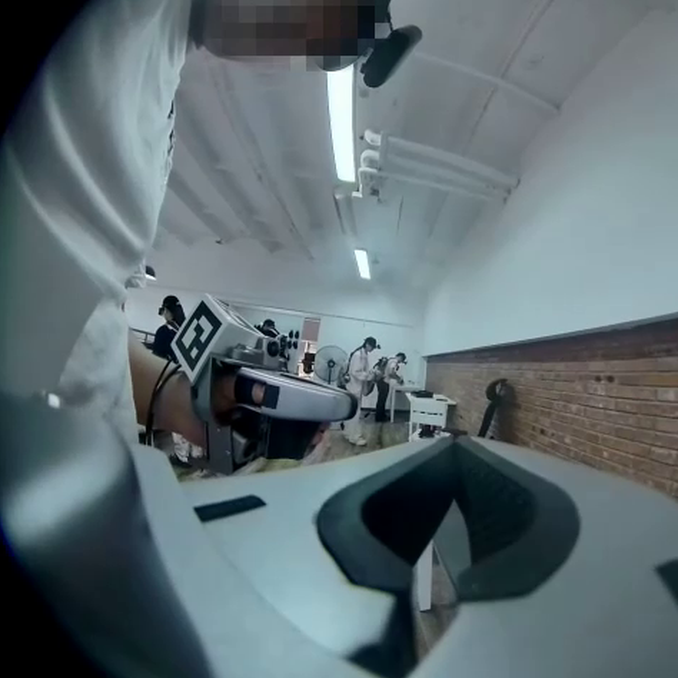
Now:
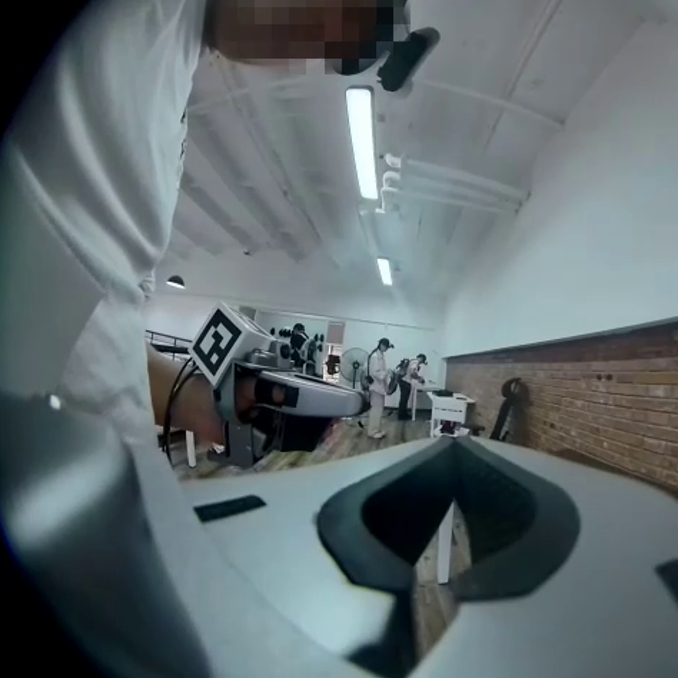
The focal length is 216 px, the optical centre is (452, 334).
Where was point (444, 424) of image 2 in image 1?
[423, 427]
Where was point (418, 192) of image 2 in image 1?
[399, 174]
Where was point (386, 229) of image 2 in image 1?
[365, 217]
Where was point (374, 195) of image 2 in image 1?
[351, 177]
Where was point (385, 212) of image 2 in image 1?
[363, 196]
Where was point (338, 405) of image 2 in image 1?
moved
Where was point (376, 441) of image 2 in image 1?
[357, 446]
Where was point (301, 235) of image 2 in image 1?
[276, 223]
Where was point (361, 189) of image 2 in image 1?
[337, 171]
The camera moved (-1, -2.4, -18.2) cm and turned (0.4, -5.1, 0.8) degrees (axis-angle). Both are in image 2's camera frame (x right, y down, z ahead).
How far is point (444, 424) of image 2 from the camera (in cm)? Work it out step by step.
Match in image 1: (423, 427)
Lens distortion: small
With the camera's turn undone = (423, 427) rotated by (-0.4, 5.1, -0.8) degrees = (444, 428)
Shift in y = 428 - 424 = 4 px, too small to triangulate
Depth by eye: about 249.6 cm
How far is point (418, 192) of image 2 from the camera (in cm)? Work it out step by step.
Match in image 1: (399, 174)
Lens distortion: too large to triangulate
Depth by eye: about 183.5 cm
